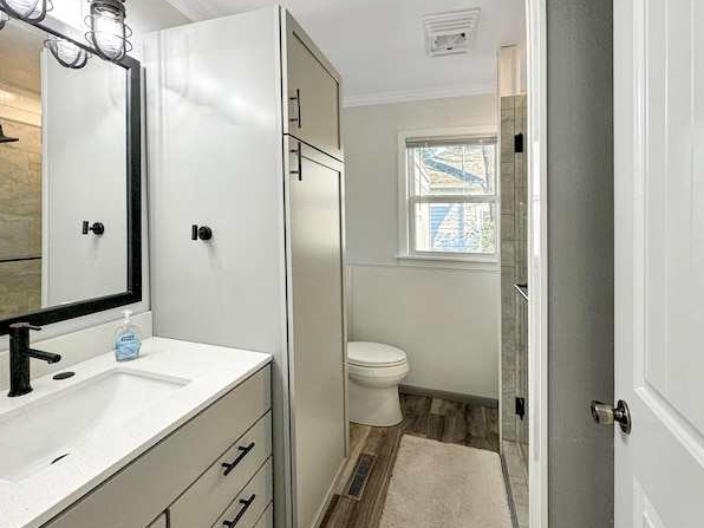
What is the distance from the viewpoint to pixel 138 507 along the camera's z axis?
84 centimetres

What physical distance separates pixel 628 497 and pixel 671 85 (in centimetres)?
75

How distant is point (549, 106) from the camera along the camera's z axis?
1029 millimetres

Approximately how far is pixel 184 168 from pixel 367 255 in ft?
6.28

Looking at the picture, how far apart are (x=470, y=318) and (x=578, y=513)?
1911 millimetres

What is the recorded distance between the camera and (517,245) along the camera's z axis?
222 cm

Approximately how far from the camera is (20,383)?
3.50 ft

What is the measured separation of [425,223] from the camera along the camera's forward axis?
3125 mm

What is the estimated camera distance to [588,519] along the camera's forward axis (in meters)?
1.07

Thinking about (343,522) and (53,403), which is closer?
(53,403)

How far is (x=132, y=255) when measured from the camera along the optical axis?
152 centimetres

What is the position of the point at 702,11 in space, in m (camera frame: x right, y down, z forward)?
(0.44, -0.32, 0.50)

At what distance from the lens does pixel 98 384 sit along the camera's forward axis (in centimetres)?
122

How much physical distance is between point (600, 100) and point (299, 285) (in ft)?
3.55

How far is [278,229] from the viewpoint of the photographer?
1.39m

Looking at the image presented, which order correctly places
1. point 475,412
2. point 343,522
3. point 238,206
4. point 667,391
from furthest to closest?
point 475,412 → point 343,522 → point 238,206 → point 667,391

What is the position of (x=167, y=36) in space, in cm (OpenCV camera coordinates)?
(-71, -88, 151)

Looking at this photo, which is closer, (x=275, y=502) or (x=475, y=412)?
(x=275, y=502)

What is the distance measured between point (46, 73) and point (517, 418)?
263cm

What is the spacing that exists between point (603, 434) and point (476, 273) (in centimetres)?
190

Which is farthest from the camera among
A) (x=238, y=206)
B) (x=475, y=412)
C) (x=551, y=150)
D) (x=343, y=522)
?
(x=475, y=412)

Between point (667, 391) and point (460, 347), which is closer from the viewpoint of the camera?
point (667, 391)

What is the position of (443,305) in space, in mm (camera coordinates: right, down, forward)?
(706, 320, 3012)
